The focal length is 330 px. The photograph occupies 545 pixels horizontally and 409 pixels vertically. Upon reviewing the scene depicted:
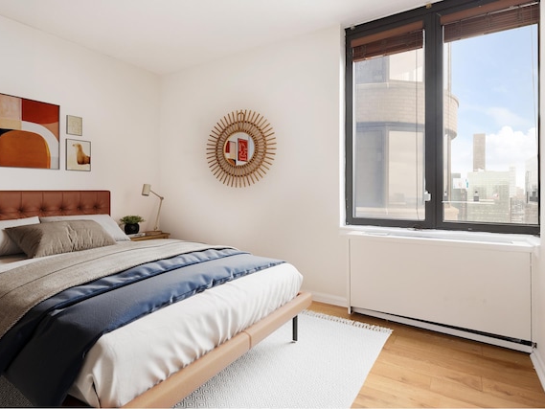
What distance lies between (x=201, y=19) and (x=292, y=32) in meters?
0.80

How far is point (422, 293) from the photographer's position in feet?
7.39

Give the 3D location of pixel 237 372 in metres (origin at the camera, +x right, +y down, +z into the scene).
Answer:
(-0.19, 0.91, 1.77)

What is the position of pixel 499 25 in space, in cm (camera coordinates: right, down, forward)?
(160, -126, 224)

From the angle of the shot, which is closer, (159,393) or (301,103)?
(159,393)

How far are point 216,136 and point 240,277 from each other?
2108 mm

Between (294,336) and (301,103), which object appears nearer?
(294,336)

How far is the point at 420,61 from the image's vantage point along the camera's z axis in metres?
2.58

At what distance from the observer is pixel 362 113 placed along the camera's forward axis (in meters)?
2.86

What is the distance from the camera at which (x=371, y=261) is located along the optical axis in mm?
2462

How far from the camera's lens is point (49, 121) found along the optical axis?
9.92 feet

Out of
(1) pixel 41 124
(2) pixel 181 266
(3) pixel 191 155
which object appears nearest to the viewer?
(2) pixel 181 266

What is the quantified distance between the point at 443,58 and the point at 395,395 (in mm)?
2351

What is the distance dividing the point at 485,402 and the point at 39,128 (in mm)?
3750

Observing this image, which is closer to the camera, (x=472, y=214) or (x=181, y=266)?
(x=181, y=266)

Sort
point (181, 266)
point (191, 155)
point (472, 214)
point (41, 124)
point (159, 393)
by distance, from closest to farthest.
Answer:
point (159, 393), point (181, 266), point (472, 214), point (41, 124), point (191, 155)

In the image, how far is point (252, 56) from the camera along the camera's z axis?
10.8 ft

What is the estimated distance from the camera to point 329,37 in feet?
9.36

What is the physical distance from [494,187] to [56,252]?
310 centimetres

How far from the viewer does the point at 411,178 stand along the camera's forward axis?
8.59 feet

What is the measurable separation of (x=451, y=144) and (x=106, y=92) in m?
3.35

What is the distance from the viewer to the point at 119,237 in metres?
2.91

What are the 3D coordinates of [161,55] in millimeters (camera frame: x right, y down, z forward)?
(-1156, -1560, 3458)
